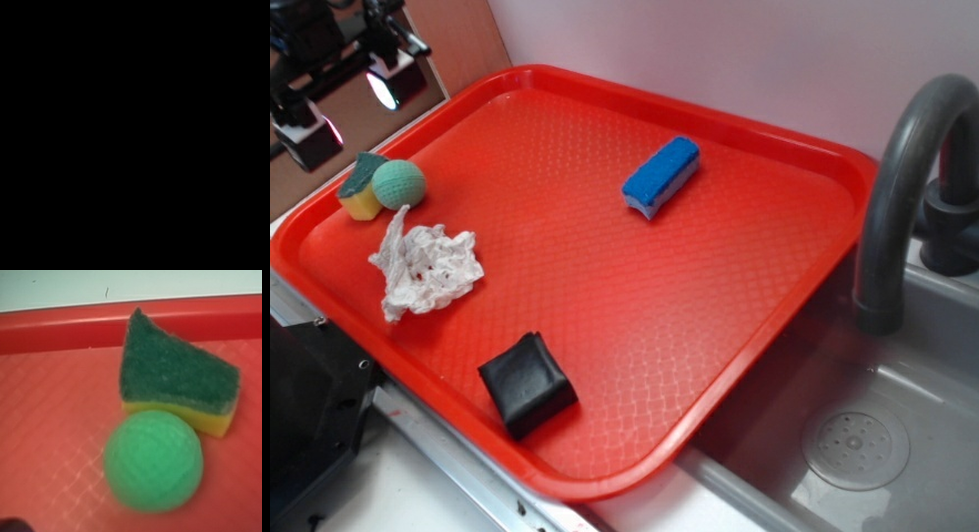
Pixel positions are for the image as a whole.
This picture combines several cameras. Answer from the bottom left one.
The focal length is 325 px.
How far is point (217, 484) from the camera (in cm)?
15.6
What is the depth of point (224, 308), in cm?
15.8
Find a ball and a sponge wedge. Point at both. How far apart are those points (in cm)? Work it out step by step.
Ball: at (154, 461), depth ≈ 12.3 cm
Sponge wedge: at (180, 377), depth ≈ 13.6 cm
Gap in the image plane ≈ 3.5 cm
Depth gap = 13.6 - 12.3 = 1.3 cm
Total distance = √(gap in the image plane² + depth gap²) = √(3.5² + 1.3²) = 3.7 cm
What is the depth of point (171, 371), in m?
0.14
